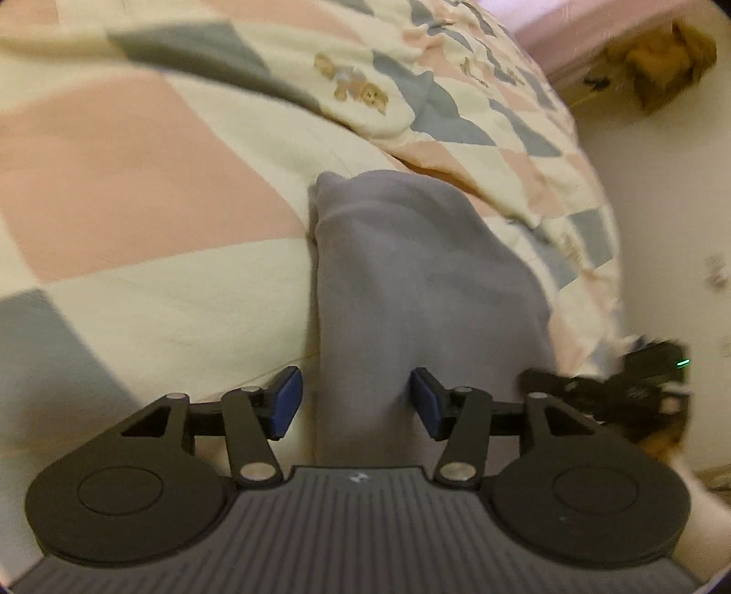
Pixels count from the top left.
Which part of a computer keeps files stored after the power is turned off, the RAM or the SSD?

The SSD

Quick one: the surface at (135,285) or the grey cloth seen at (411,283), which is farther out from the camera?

I'd go with the grey cloth seen at (411,283).

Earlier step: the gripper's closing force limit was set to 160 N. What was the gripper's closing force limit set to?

160 N

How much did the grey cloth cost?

The photo doesn't show what the grey cloth cost, so I can't tell.

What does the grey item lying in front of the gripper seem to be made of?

Soft fabric

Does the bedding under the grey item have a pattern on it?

Yes, it does.

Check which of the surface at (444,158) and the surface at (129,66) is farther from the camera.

It would be the surface at (444,158).

